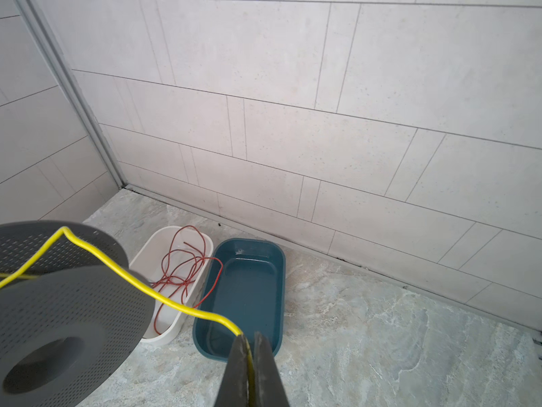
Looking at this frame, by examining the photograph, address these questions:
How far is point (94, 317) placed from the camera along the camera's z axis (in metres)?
0.183

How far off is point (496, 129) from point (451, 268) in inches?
11.25

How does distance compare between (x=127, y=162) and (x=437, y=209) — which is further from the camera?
(x=127, y=162)

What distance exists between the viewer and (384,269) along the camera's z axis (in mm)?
580

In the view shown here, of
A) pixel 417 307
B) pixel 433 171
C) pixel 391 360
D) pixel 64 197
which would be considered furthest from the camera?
pixel 64 197

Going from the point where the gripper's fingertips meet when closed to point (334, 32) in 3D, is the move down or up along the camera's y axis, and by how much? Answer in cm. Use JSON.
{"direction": "up", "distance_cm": 27.7}

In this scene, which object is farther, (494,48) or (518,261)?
(518,261)

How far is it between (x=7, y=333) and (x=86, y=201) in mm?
710

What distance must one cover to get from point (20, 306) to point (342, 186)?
0.478 metres

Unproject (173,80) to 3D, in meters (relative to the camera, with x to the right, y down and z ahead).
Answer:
(-0.208, -0.240, 0.481)

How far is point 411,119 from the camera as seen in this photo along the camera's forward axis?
37.1cm

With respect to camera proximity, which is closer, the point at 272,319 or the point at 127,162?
the point at 272,319

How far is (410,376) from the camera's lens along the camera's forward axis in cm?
42.1

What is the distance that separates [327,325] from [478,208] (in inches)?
13.02

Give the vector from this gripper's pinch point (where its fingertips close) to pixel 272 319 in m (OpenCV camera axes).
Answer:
(0.010, 0.174, 0.383)

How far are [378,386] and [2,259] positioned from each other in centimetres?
54.6

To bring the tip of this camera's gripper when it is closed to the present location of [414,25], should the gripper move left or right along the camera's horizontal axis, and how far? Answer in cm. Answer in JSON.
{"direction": "right", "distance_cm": 18.2}

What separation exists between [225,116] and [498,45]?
0.403 meters

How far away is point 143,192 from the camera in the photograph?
75.4 centimetres

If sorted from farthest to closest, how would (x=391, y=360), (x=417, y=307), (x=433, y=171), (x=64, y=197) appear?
(x=64, y=197) → (x=417, y=307) → (x=391, y=360) → (x=433, y=171)

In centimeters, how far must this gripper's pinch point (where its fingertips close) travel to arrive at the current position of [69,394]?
25.7

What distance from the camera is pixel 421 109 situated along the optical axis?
1.176ft

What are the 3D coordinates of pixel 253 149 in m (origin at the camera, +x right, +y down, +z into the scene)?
(-0.042, -0.109, 0.513)

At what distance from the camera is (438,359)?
44.6 cm

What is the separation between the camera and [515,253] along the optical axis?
434mm

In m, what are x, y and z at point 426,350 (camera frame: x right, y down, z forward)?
(0.301, 0.268, 0.455)

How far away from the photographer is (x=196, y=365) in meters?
0.409
